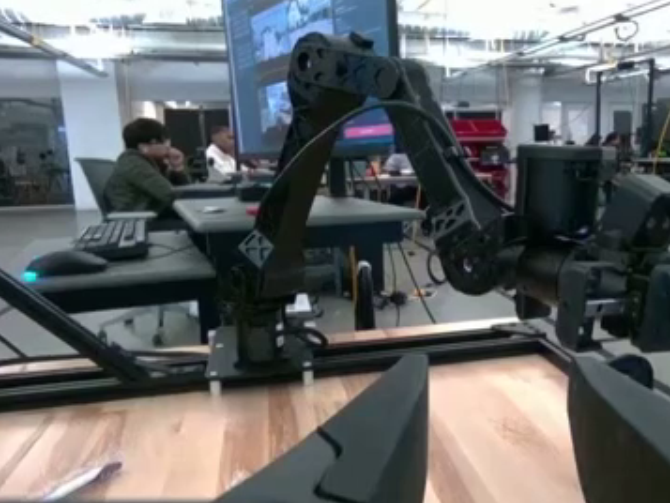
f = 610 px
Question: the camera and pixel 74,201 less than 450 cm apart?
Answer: no

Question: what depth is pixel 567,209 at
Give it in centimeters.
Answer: About 45.1 cm from the camera.

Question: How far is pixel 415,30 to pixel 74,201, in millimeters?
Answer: Looks like 3377 mm.

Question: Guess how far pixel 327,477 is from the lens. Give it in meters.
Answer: 0.064 m from the camera.

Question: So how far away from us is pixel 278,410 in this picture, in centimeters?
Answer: That's 67.3 cm.

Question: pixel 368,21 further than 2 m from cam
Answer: no

